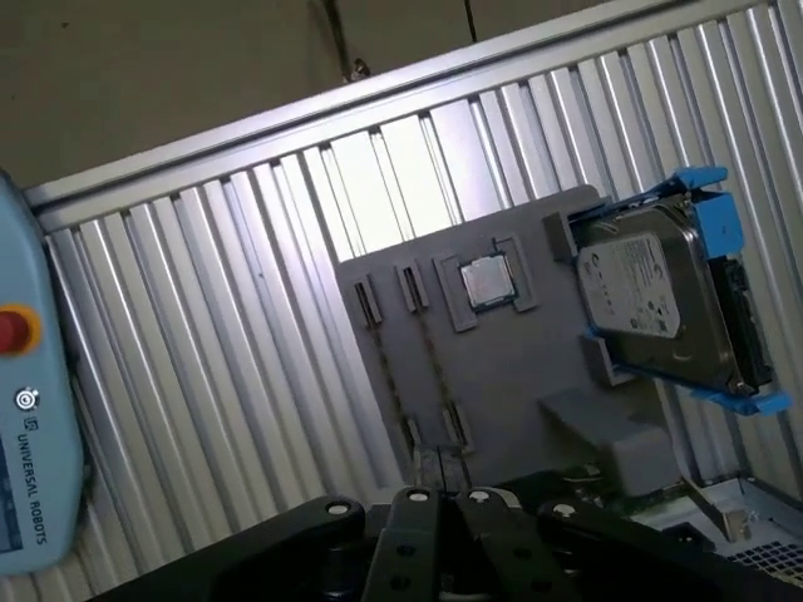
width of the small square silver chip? ~1.3 inches.
